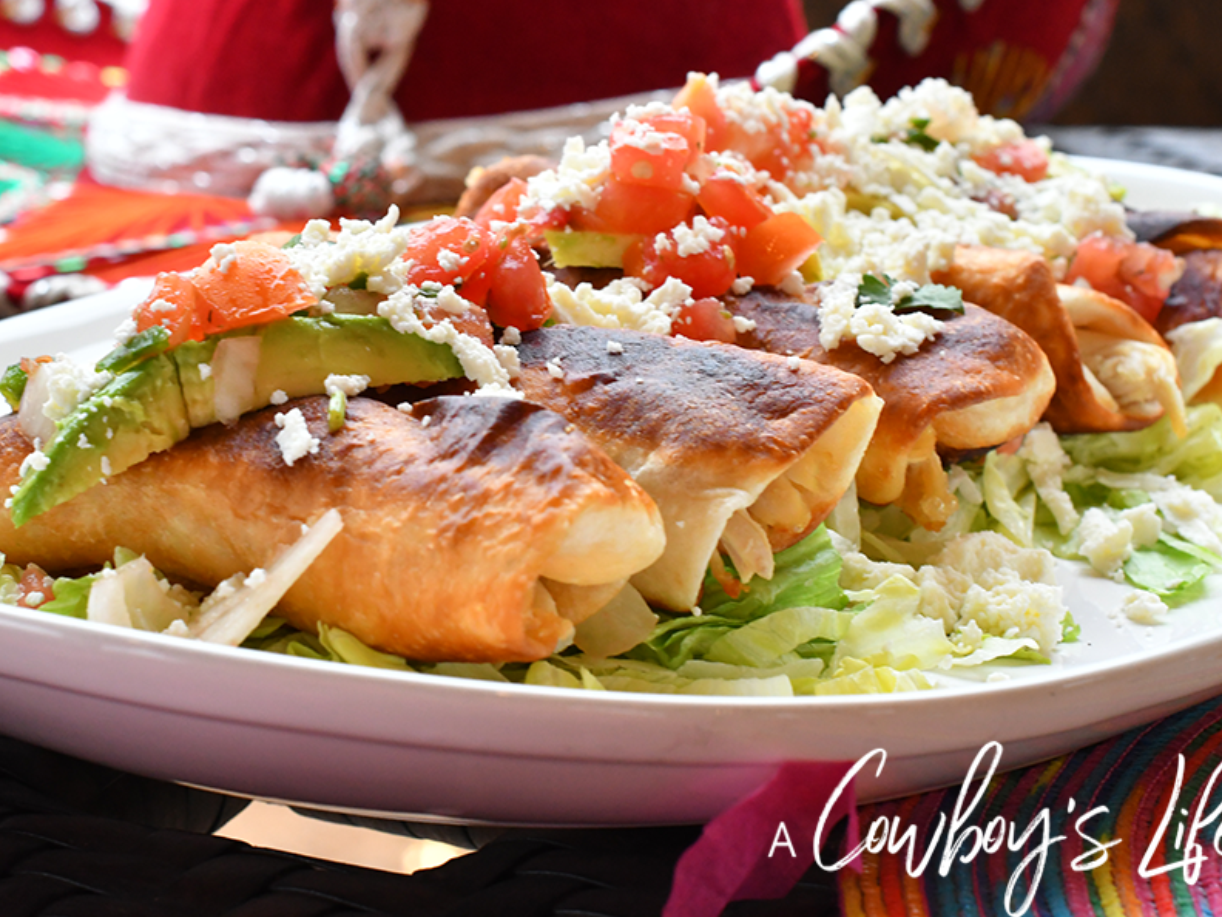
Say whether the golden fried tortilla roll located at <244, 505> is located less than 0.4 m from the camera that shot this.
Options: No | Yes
Yes
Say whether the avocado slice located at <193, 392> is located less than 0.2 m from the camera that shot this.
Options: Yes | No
No
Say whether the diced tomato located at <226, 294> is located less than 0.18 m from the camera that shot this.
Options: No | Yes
No
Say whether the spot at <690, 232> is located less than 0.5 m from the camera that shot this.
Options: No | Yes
Yes
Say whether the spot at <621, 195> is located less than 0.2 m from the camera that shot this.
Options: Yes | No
No
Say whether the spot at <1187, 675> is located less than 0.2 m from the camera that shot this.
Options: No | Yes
No
